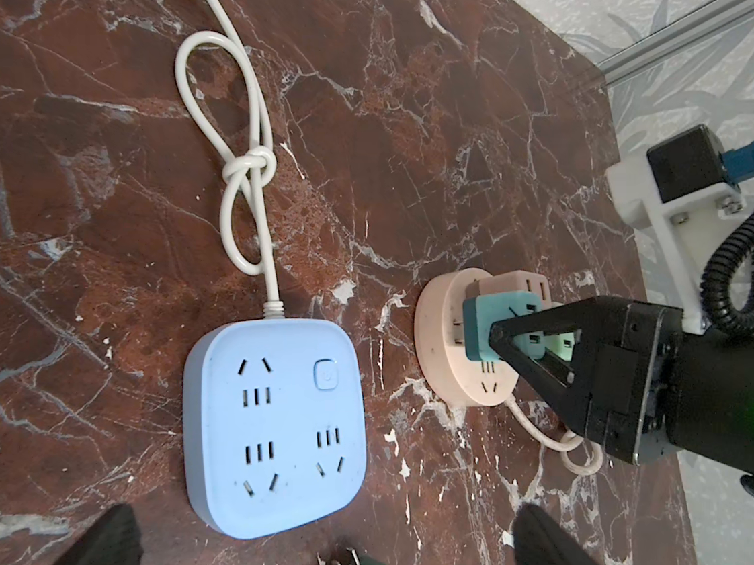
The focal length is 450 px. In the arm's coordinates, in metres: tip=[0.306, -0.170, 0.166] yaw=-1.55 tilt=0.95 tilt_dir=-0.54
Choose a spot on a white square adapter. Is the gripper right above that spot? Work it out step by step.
White square adapter: pixel (275, 426)
Going straight down, the gripper lands at: (127, 475)
Gap right in the image ≈ 0.061 m
Gap up in the image ≈ 0.020 m
Image right, in the arm's axes = (cos(yaw), sin(yaw)) = (cos(-1.55), sin(-1.55)) = (0.021, -1.000)
Image up, in the arm's axes = (-sin(yaw), cos(yaw)) = (1.000, 0.021)
Move = gap right · image right + gap up · image up = 0.061 · (0.021, -1.000) + 0.020 · (1.000, 0.021) = (0.021, -0.061) m
Target = tip + move = (0.306, -0.170) + (0.021, -0.061) = (0.327, -0.231) m
Distance to move = √(0.021² + (-0.061)²) = 0.065 m
Lined up (within 0.02 m)? 0.065 ≥ 0.02, so no
